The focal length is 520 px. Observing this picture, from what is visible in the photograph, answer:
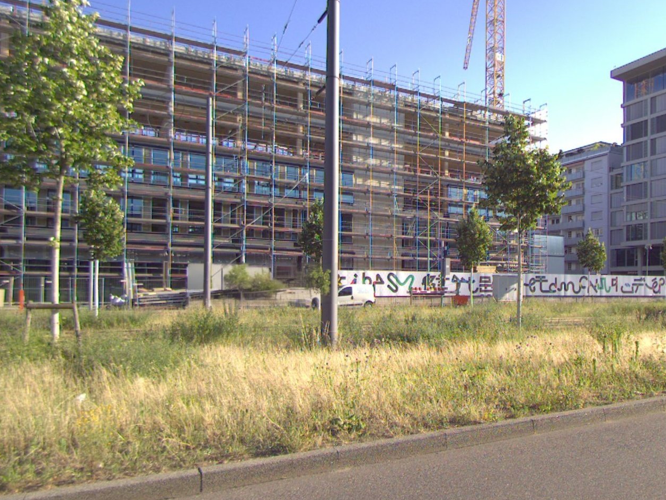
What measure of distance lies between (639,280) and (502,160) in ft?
159

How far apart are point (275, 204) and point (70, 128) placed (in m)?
37.3

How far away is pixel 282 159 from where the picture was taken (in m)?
48.0

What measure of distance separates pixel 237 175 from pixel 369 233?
1312 cm

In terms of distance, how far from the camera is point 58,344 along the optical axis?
9.01 meters

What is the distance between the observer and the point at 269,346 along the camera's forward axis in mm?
10507

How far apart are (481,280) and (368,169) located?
15.1 meters

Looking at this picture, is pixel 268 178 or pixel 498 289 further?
pixel 268 178

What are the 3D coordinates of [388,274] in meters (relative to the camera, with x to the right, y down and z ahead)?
(4.72, 2.03, 43.79)

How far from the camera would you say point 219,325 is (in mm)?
12631

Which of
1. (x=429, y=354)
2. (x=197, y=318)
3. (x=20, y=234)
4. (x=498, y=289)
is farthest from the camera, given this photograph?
(x=20, y=234)

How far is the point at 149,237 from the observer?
43.6 m

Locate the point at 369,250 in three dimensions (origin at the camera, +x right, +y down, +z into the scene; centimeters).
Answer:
(367, -1, 5107)

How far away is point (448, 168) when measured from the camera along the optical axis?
65468 mm

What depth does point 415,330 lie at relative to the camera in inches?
430

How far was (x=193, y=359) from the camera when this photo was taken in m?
8.89

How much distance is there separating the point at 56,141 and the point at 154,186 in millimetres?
36218

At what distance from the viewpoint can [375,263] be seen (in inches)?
2017

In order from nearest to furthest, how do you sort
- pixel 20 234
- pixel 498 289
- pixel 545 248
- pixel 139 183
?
pixel 498 289 < pixel 20 234 < pixel 139 183 < pixel 545 248

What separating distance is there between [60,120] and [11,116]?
69 cm

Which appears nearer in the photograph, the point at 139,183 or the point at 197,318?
the point at 197,318

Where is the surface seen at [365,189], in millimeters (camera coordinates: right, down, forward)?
(3173, -5542, 50300)

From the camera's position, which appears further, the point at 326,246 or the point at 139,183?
the point at 139,183
